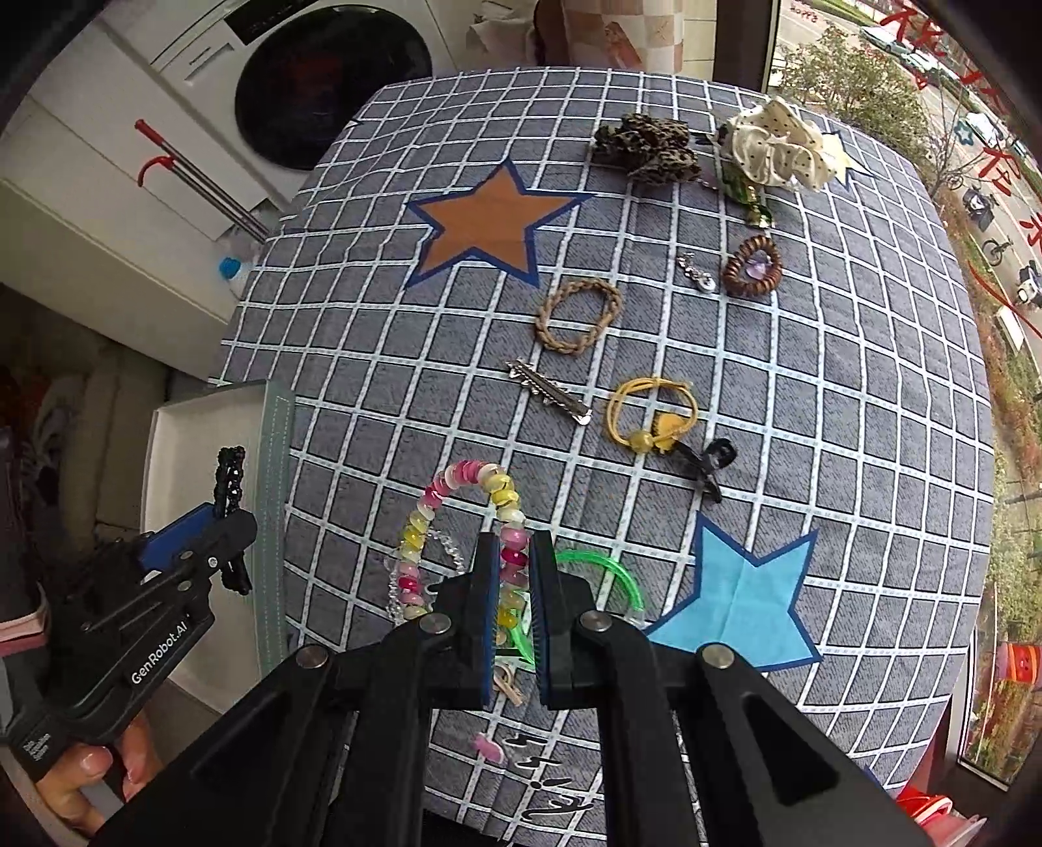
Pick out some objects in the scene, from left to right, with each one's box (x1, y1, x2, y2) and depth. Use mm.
white storage box: [141, 382, 294, 713], 265 mm
silver hair clip: [505, 360, 592, 425], 250 mm
green hair tie: [509, 550, 645, 668], 221 mm
brown coil hair tie: [535, 278, 623, 355], 250 mm
yellow hair tie: [606, 377, 699, 454], 227 mm
black hair claw clip: [673, 438, 737, 504], 206 mm
silver hair clip: [676, 254, 719, 294], 239 mm
brown coil hair tie: [722, 235, 783, 296], 231 mm

